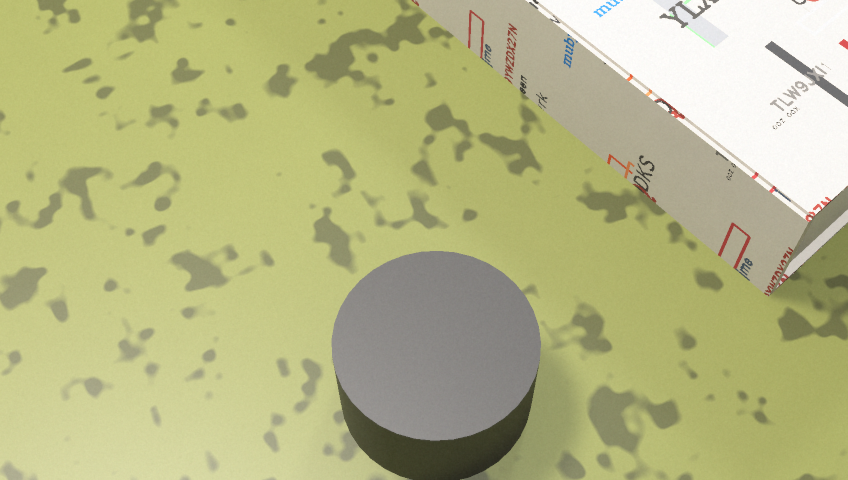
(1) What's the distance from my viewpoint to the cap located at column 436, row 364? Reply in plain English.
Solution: Seen from the camera, the cap located at column 436, row 364 lies at a depth of 20.3 centimetres.
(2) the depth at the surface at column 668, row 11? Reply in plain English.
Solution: From the lens, the surface at column 668, row 11 is about 23.6 centimetres away.
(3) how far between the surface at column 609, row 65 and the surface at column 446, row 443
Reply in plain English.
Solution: Measured in 3D, the distance from the surface at column 609, row 65 to the surface at column 446, row 443 is 8.6 centimetres.
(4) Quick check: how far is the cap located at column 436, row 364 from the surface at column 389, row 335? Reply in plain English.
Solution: As the crow flies, the cap located at column 436, row 364 to the surface at column 389, row 335 is 1.0 centimetres.
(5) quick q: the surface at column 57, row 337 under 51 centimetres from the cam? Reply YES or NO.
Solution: YES
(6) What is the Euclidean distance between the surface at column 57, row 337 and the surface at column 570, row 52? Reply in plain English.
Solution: The surface at column 570, row 52 lies at a distance from the surface at column 57, row 337 of about 12.3 centimetres.
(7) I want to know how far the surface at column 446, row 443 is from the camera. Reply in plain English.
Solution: By my estimate, the surface at column 446, row 443 is 19.8 centimetres from the camera.
